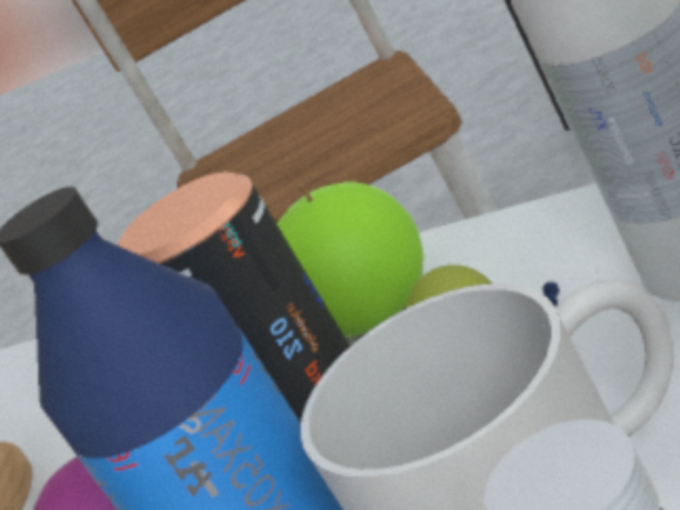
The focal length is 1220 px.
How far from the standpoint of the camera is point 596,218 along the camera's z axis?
59.2 centimetres

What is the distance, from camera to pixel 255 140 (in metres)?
1.996

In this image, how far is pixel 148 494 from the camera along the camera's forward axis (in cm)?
39.5

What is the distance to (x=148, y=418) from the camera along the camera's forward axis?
1.251 feet

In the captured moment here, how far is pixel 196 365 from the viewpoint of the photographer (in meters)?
0.386

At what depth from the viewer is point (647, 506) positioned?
0.223 m

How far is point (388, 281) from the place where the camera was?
1.878 ft

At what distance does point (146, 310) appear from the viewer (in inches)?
15.12

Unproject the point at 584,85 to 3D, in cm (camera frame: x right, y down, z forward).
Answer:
(9.2, -6.4, 45.9)

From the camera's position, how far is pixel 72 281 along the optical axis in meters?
0.382
